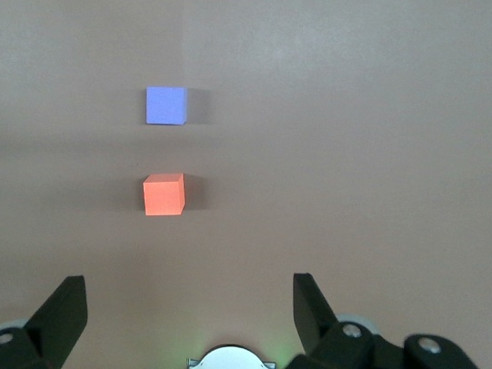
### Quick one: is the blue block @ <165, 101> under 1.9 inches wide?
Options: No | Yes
No

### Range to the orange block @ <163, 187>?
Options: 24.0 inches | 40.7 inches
24.0 inches

